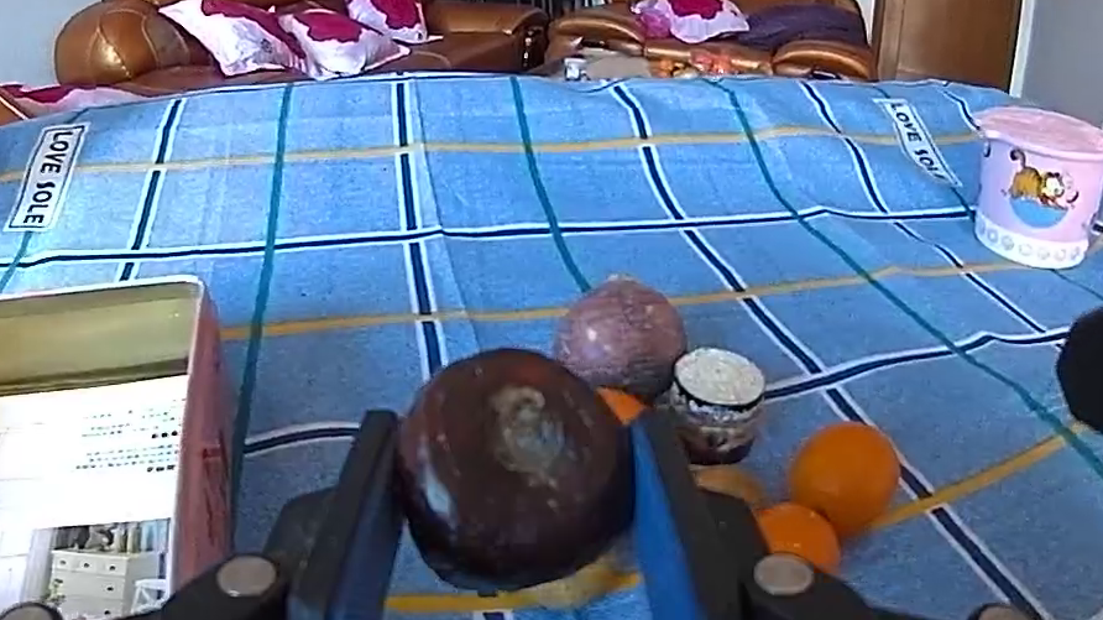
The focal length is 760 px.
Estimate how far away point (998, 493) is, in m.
0.222
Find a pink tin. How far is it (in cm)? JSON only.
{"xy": [1041, 185], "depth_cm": 38.3}
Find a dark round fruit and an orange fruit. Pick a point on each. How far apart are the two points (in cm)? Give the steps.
Dark round fruit: at (512, 458), depth ~ 10.5 cm
Orange fruit: at (848, 464), depth ~ 21.3 cm
Gap across the image ~ 11.1 cm
Depth gap = 21.3 - 10.5 = 10.8 cm
Total distance = sqrt(gap across the image**2 + depth gap**2) = sqrt(11.1**2 + 10.8**2) = 15.5 cm
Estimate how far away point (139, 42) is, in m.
2.144
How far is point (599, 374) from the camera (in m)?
0.262
